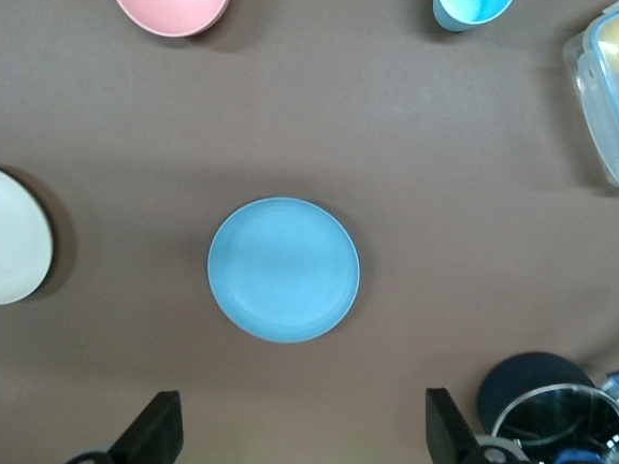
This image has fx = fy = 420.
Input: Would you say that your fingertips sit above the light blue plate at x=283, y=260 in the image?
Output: No.
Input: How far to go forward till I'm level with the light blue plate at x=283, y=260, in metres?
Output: 0.397 metres.
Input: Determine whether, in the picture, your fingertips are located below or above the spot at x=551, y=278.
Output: Below.
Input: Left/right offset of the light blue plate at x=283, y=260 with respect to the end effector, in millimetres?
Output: Left by 52 millimetres.
